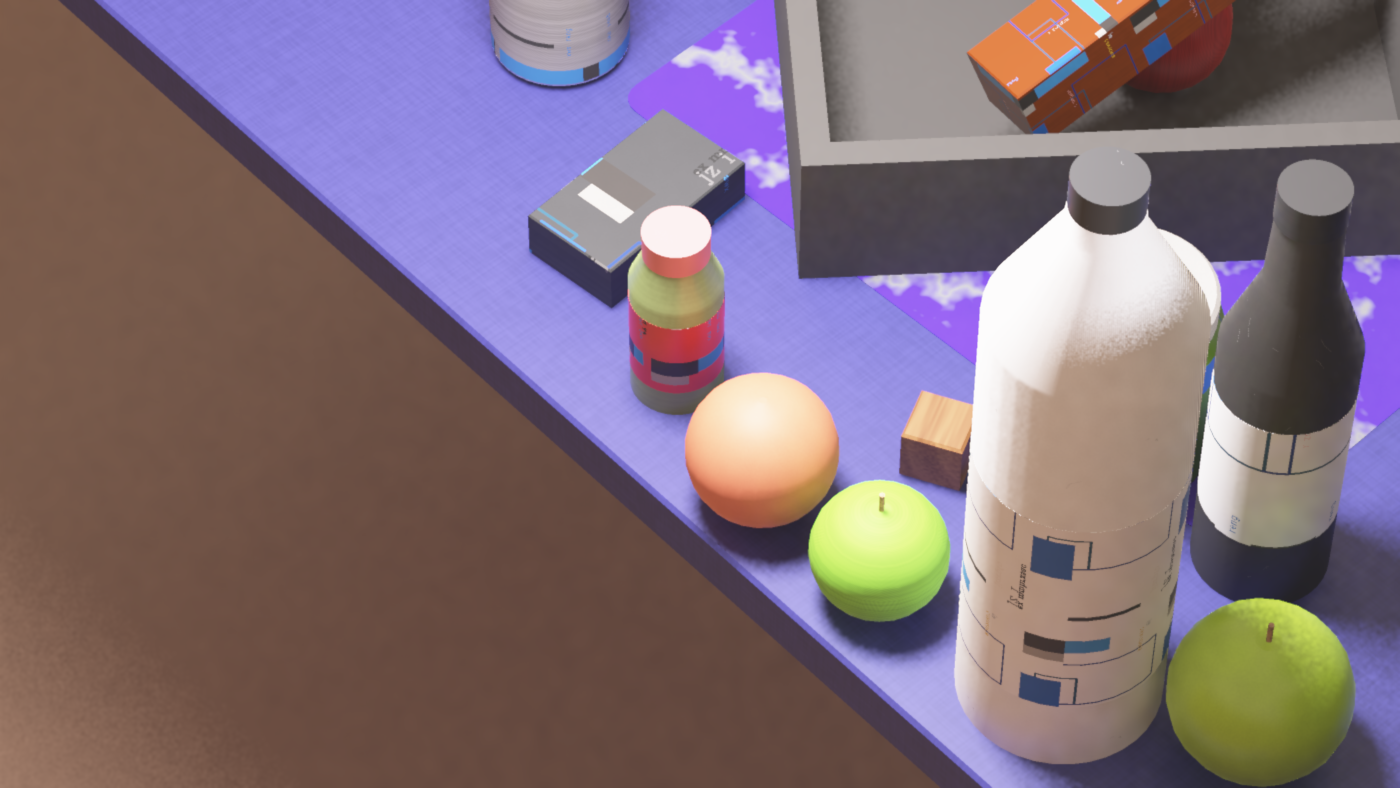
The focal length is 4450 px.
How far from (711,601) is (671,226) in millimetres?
1033

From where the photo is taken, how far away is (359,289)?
3101mm

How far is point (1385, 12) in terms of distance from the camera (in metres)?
2.102

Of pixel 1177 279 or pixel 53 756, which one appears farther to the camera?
pixel 53 756

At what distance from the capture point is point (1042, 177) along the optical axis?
1.979 metres

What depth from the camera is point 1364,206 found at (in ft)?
6.580

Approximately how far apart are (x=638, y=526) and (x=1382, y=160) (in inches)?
41.67

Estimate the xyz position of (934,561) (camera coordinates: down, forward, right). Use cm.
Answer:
(7.0, 186.8, 9.8)

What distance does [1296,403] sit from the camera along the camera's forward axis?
1.799 meters

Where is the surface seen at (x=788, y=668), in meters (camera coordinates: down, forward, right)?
(0.178, 2.889, 0.057)

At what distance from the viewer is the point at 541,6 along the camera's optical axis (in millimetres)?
2057

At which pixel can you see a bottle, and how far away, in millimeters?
(1282,403), 1800 millimeters

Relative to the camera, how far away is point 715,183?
2026 mm

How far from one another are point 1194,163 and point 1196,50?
0.299 ft

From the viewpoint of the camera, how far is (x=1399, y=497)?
194.1 centimetres

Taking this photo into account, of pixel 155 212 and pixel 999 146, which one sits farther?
pixel 155 212

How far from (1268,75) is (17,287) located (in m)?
1.249

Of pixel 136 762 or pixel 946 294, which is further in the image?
pixel 136 762
